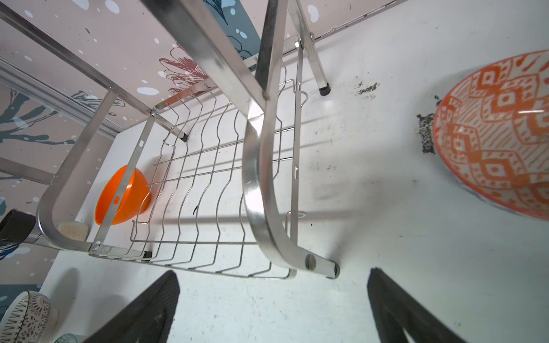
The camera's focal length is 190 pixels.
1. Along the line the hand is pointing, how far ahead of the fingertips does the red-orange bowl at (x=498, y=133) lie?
Still 9.5 cm.
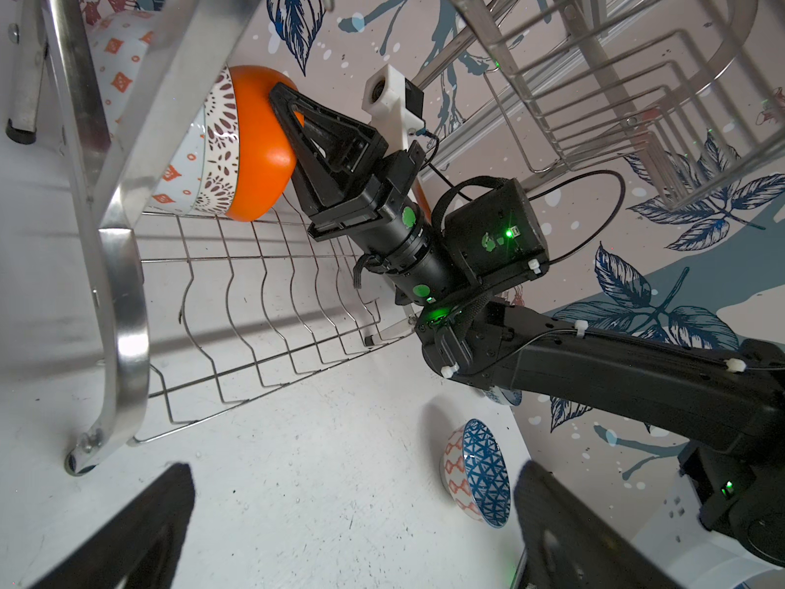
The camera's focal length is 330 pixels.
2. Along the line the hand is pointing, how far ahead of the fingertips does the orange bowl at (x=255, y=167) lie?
Still 17.6 cm.
